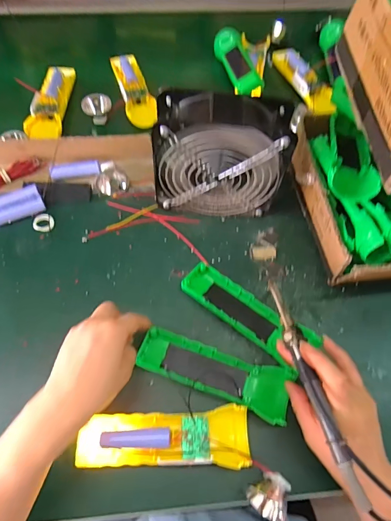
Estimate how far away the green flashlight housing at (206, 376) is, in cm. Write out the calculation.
Edge pixels: (143, 338), (288, 400)
Real size ≈ 16.6 cm
Size in the image = √((288 - 143)² + (400 - 338)²) = 158 px
Focal length ≈ 350 px
Distance from the camera = focal length · real size / size in the image = 350 · 16.6 / 158 = 36.8 cm
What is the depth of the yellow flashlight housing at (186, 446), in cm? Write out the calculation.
Edge pixels: (77, 436), (248, 436)
Real size ≈ 16.4 cm
Size in the image = 248 - 77 = 171 px
Distance from the camera = focal length · real size / size in the image = 350 · 16.4 / 171 = 33.6 cm
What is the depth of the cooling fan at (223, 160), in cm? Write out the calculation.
Edge pixels: (151, 144), (295, 144)
Real size ≈ 17.1 cm
Size in the image = 295 - 151 = 144 px
Distance from the camera = focal length · real size / size in the image = 350 · 17.1 / 144 = 41.6 cm
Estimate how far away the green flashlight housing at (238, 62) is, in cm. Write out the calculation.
Edge pixels: (221, 29), (254, 96)
Real size ≈ 12.9 cm
Size in the image = √((254 - 221)² + (96 - 29)²) = 75 px
Distance from the camera = focal length · real size / size in the image = 350 · 12.9 / 75 = 60.2 cm
